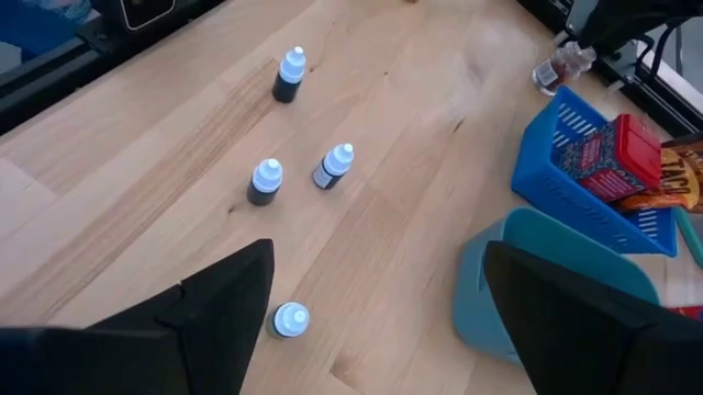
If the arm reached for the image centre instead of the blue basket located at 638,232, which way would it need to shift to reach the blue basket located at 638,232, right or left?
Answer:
Right.
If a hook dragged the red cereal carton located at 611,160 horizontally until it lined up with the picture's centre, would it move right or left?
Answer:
Left.
